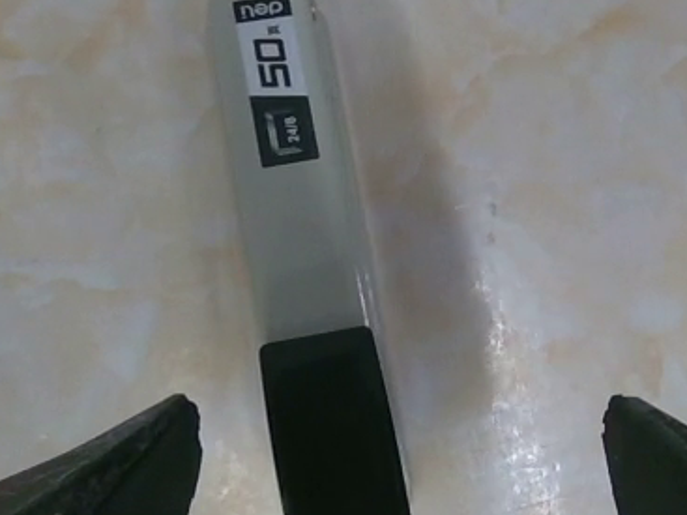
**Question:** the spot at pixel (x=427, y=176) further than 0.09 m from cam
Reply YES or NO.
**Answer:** YES.

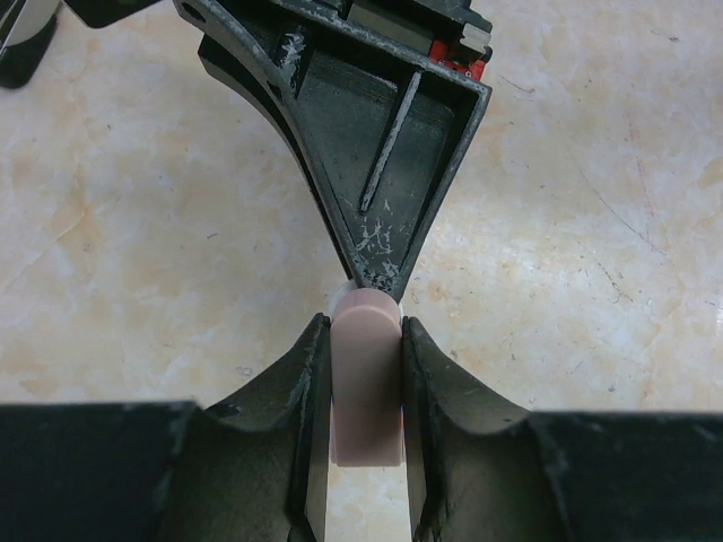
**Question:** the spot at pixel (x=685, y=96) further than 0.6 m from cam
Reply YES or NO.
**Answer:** NO.

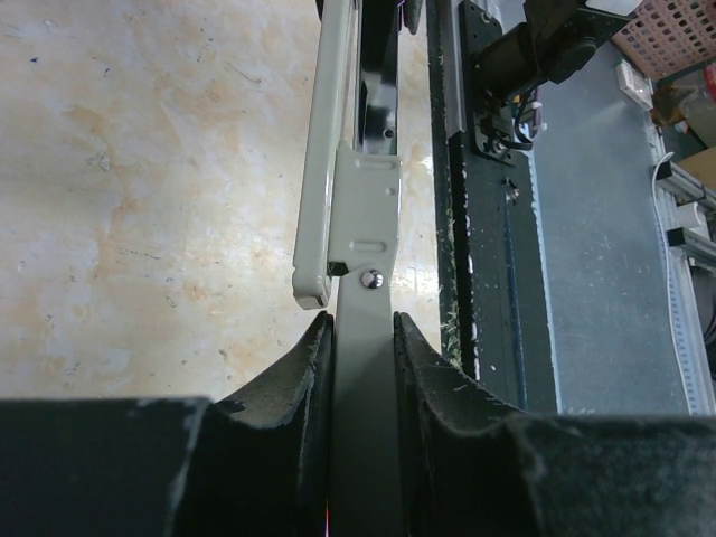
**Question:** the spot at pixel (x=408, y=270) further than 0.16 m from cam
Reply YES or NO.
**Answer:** YES.

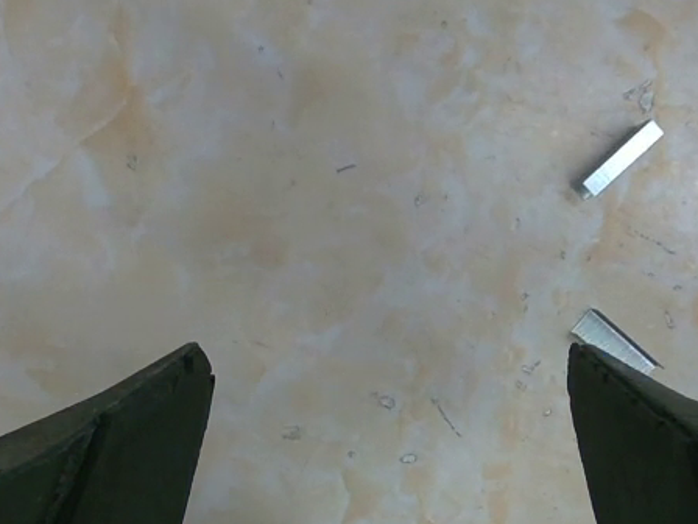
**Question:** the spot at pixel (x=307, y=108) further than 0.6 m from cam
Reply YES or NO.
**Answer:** NO.

